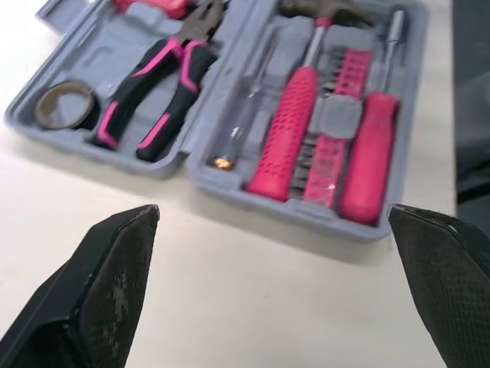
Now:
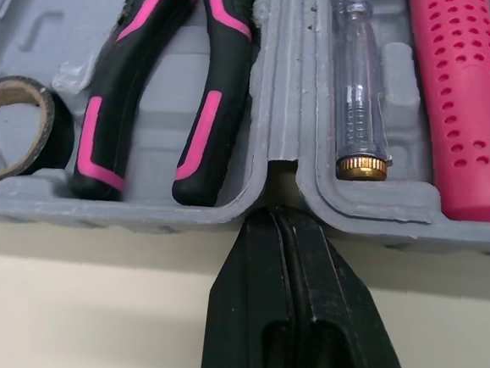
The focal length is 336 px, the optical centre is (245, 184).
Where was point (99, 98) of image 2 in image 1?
[116, 102]
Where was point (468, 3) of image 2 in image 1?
[297, 102]
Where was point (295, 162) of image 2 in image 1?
[189, 153]
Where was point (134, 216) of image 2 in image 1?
[116, 158]
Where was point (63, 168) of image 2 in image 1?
[91, 131]
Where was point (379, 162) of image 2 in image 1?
[227, 162]
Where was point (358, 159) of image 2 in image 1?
[219, 159]
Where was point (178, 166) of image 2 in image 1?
[140, 142]
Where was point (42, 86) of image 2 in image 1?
[90, 89]
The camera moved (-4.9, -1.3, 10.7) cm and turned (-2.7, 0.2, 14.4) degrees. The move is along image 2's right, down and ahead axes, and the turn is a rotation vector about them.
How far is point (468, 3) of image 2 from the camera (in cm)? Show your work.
Match in image 1: (297, 102)
Lens distortion: small
Corrected for the turn = (297, 102) rotated by (2.7, -0.2, -14.4) degrees = (272, 75)
Parallax in x = 272 - 468 = -196 px
Pixels from centre = 272 - 245 = 27 px
Depth = (focal length * move right - pixels from centre * move ahead) / parallax = (336 * (-4.9) - 27 * 10.7) / (-196) = (-1646.4 - 288.9) / (-196) = -1935.3 / (-196) = 9.9 cm
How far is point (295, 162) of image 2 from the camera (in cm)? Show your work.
Match in image 1: (189, 153)
Lens distortion: small
Corrected for the turn = (189, 153) rotated by (2.7, -0.2, -14.4) degrees = (180, 152)
Parallax in x = 180 - 295 = -115 px
Pixels from centre = 180 - 245 = -65 px
Depth = (focal length * move right - pixels from centre * move ahead) / parallax = (336 * (-4.9) - (-65) * 10.7) / (-115) = (-1646.4 - (-695.5)) / (-115) = -950.9 / (-115) = 8.3 cm
